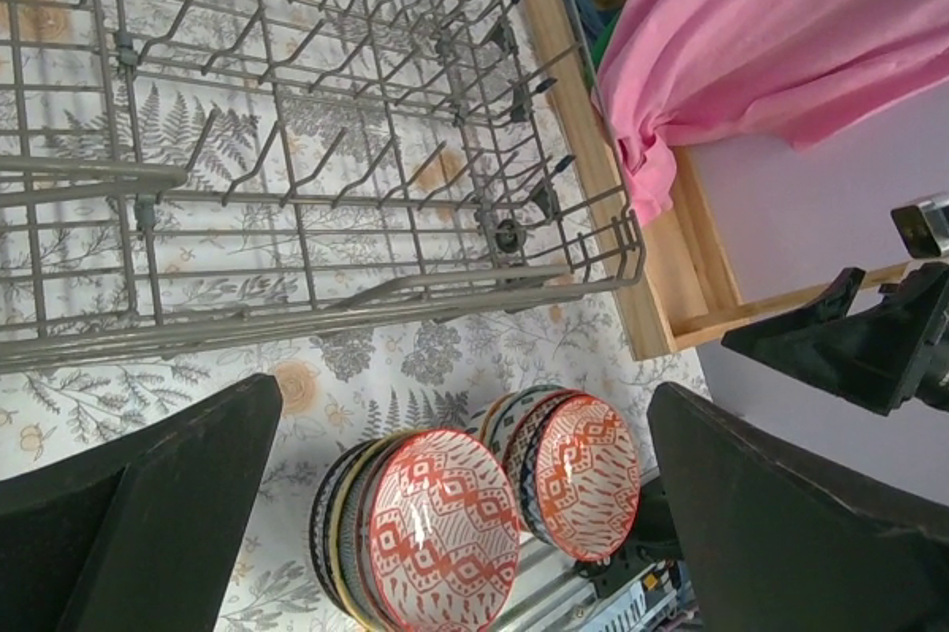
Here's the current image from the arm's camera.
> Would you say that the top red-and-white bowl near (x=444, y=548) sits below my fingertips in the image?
Yes.
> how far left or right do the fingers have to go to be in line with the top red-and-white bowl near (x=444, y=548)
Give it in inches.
Something like 0.5 inches left.
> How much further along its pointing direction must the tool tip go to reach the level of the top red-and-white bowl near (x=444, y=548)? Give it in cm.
Roughly 3.3 centimeters.
